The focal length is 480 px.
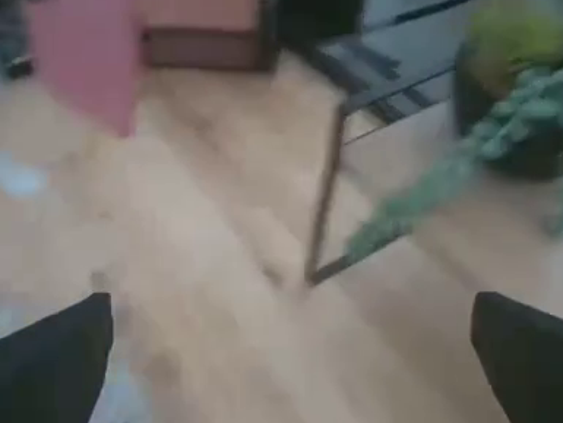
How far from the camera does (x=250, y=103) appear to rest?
57.4 centimetres

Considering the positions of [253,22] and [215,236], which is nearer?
[215,236]

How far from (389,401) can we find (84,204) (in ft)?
1.072

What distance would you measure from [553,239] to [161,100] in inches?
17.68

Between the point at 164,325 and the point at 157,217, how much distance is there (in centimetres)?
11.7

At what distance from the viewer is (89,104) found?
305 millimetres

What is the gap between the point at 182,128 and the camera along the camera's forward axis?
0.539 metres

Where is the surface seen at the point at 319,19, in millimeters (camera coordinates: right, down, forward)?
(48, -251, 638)

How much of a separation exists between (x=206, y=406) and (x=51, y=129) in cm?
36.7

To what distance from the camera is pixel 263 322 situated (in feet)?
1.249

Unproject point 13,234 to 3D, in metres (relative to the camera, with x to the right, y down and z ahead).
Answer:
(-0.250, 0.022, 0.423)

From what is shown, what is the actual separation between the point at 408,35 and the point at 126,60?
1.632 ft

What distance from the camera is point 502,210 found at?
0.274 meters

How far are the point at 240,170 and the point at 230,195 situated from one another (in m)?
0.038

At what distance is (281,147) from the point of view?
0.524 m

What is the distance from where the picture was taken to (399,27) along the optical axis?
671mm

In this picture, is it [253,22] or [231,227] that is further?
[253,22]

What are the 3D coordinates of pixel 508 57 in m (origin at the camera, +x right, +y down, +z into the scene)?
(0.114, -0.077, 0.250)

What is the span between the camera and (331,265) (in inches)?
16.60

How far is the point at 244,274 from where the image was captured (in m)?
0.410

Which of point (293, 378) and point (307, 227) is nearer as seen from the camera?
point (293, 378)

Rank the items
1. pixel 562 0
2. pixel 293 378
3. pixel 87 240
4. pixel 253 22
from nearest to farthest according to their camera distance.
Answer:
pixel 562 0
pixel 293 378
pixel 87 240
pixel 253 22

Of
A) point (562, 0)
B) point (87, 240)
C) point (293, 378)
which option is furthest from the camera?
point (87, 240)
